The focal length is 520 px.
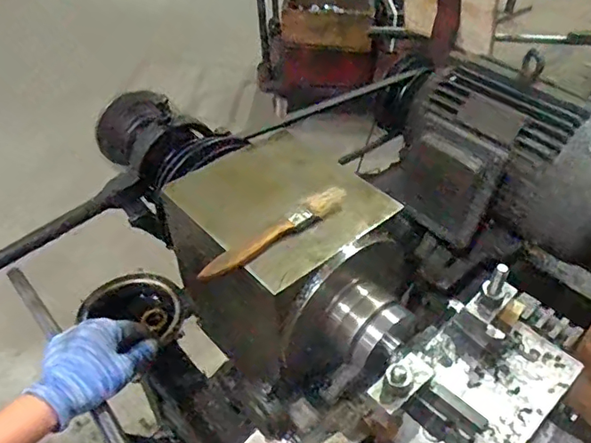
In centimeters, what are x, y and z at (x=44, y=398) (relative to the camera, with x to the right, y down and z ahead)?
(-21.3, 15.0, 45.6)

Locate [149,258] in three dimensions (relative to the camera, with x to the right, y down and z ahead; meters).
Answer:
(-0.202, 0.051, 0.740)

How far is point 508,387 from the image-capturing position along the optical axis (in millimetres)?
450

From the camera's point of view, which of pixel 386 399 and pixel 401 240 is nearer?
pixel 386 399

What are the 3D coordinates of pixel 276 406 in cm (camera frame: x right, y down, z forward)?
(-1.9, 18.2, 51.9)

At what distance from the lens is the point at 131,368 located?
0.505 m

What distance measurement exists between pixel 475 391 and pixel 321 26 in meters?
2.021

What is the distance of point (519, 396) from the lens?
444 mm

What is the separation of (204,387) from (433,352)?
12.99 inches

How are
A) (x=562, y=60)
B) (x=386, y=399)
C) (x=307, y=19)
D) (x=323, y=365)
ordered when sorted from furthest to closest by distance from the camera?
(x=307, y=19), (x=562, y=60), (x=323, y=365), (x=386, y=399)

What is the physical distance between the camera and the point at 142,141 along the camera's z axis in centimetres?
61.2

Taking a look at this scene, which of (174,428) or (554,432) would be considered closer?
(554,432)

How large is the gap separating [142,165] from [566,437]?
522 millimetres

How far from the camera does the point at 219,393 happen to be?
67.6 centimetres

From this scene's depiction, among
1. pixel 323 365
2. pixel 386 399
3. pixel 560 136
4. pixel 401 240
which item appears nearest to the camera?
pixel 386 399

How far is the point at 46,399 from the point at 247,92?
2201 mm

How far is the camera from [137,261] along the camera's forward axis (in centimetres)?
72.6

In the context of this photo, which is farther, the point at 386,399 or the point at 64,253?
the point at 64,253

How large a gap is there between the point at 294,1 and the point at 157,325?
1.757m

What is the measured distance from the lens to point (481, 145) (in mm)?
644

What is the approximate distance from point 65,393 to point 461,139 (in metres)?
0.520

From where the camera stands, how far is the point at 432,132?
67.1 centimetres

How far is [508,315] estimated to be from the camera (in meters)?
0.484
